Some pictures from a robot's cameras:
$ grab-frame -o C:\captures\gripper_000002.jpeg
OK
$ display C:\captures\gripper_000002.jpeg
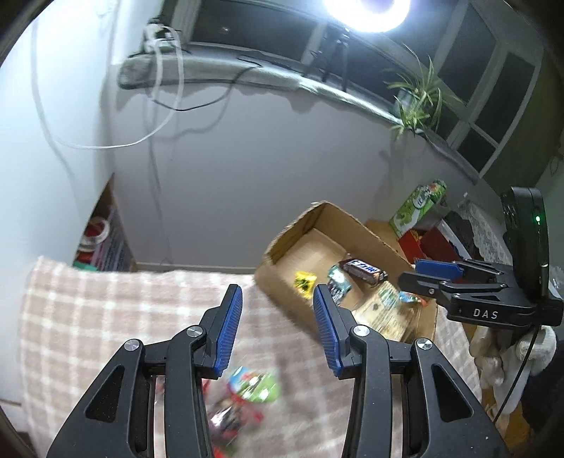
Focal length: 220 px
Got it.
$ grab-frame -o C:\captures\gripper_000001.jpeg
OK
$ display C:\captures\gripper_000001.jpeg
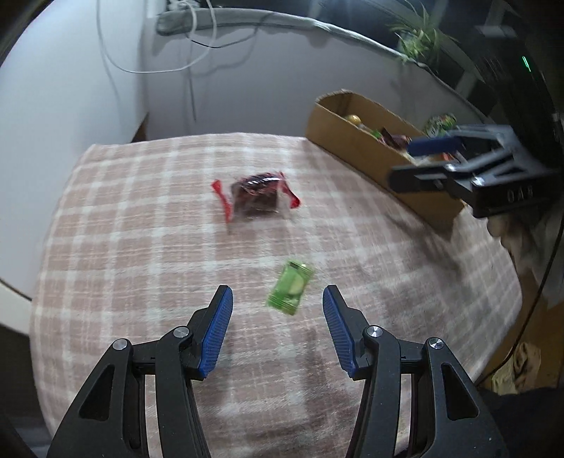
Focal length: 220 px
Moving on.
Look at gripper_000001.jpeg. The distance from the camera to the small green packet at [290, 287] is 6.8 inches.
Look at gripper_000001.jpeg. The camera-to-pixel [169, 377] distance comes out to 2.0 inches.
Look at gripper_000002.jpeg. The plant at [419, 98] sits 17.7 inches from the camera.
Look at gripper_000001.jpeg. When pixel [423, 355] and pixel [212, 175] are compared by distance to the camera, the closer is pixel [423, 355].
